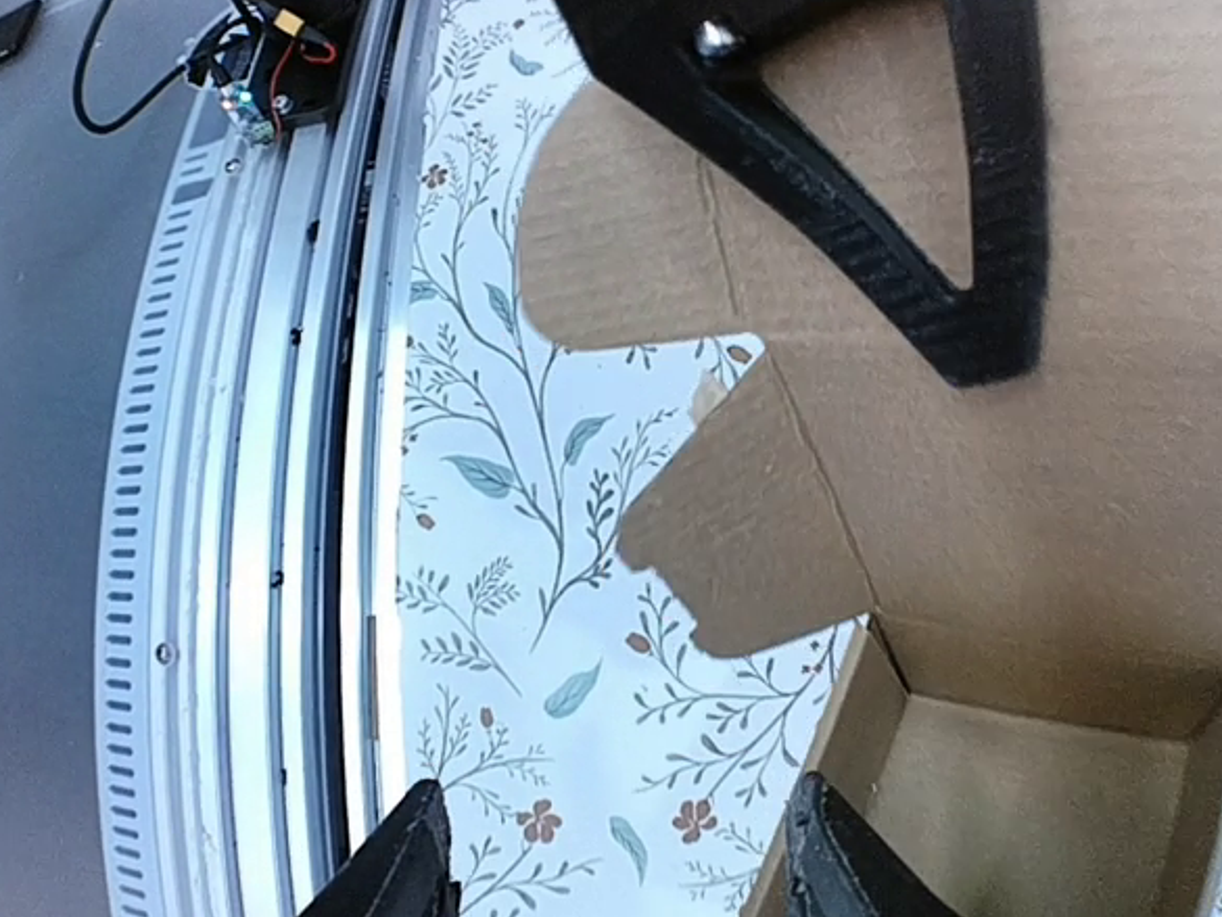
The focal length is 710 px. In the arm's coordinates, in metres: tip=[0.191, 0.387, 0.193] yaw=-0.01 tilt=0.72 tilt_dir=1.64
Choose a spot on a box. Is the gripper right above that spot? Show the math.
Box: pixel (1053, 537)
Where the gripper would land: (646, 710)
Offset right in the picture ≈ 0.083 m
Offset up in the picture ≈ 0.039 m
Picture right, in the arm's axes = (cos(yaw), sin(yaw)) = (cos(-0.01), sin(-0.01)) = (1.000, -0.010)
Picture up, in the arm's axes = (-sin(yaw), cos(yaw)) = (0.010, 1.000)
Move = offset right × picture right + offset up × picture up = 0.083 × (1.000, -0.010) + 0.039 × (0.010, 1.000) = (0.083, 0.038) m
New position = tip + move = (0.191, 0.387) + (0.083, 0.038) = (0.274, 0.425) m
Length of the move = √(0.083² + 0.038²) = 0.091 m
Lined up (within 0.02 m)? 0.091 ≥ 0.02, so no
